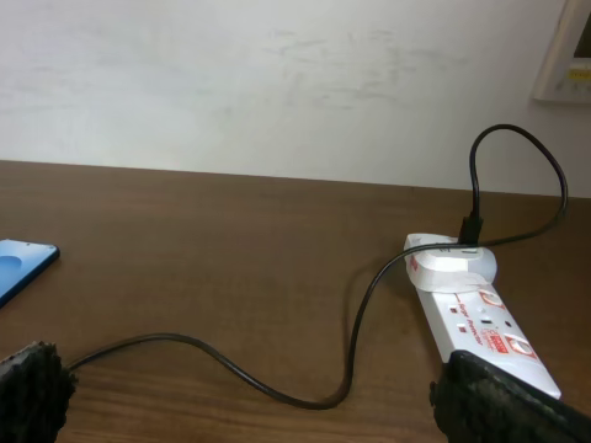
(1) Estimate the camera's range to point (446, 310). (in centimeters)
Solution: 34.6cm, roughly.
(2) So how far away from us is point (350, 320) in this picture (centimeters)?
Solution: I'd say 36.1cm.
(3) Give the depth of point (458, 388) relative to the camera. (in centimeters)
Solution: 9.2cm.
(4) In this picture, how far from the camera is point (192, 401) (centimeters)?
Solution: I'd say 27.2cm.
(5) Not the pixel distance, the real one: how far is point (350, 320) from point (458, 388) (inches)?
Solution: I get 10.8in.
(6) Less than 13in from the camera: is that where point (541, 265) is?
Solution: No
